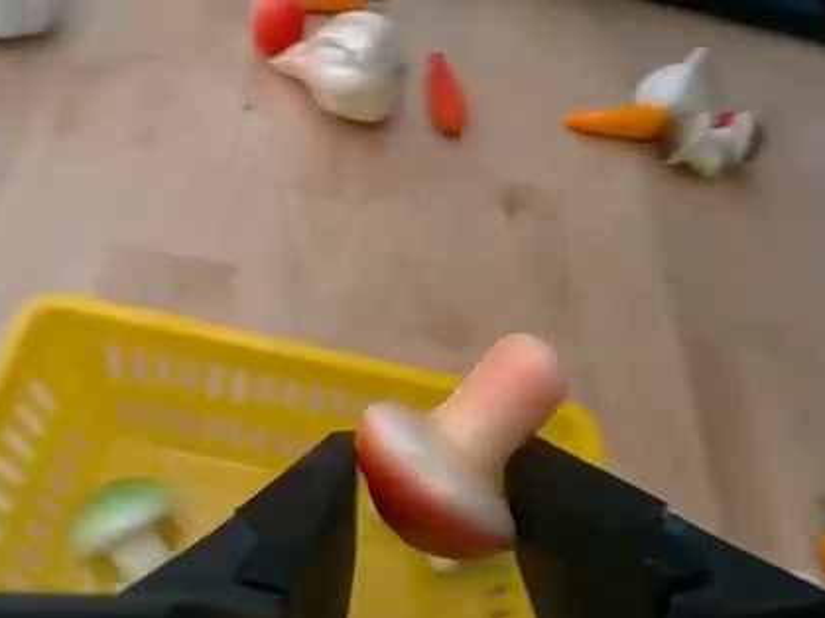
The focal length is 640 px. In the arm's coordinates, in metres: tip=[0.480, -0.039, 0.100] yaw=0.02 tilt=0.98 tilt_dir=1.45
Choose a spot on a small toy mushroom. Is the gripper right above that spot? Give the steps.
Small toy mushroom: at (447, 449)
Where the gripper would land: (432, 471)
Error right in the image ≈ -0.002 m
Error up in the image ≈ -0.003 m
Image right, in the arm's axes = (cos(yaw), sin(yaw)) = (cos(0.02), sin(0.02)) = (1.000, 0.020)
Image up, in the arm's axes = (-sin(yaw), cos(yaw)) = (-0.020, 1.000)
Move = error right × image right + error up × image up = -0.002 × (1.000, 0.020) + (-0.003) × (-0.020, 1.000) = (-0.002, -0.003) m
Goal = tip + move = (0.480, -0.039) + (-0.002, -0.003) = (0.478, -0.042) m
Distance to move = √((-0.002)² + (-0.003)²) = 0.004 m
Lined up (within 0.02 m)? 0.004 < 0.02, so yes
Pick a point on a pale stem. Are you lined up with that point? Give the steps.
Pale stem: at (503, 386)
Where the gripper would land: (432, 471)
Error right in the image ≈ 0.007 m
Error up in the image ≈ 0.007 m
Image right, in the arm's axes = (cos(yaw), sin(yaw)) = (cos(0.02), sin(0.02)) = (1.000, 0.020)
Image up, in the arm's axes = (-sin(yaw), cos(yaw)) = (-0.020, 1.000)
Move = error right × image right + error up × image up = 0.007 × (1.000, 0.020) + 0.007 × (-0.020, 1.000) = (0.007, 0.007) m
Goal = tip + move = (0.480, -0.039) + (0.007, 0.007) = (0.487, -0.032) m
Distance to move = √(0.007² + 0.007²) = 0.010 m
Lined up (within 0.02 m)? 0.010 < 0.02, so yes
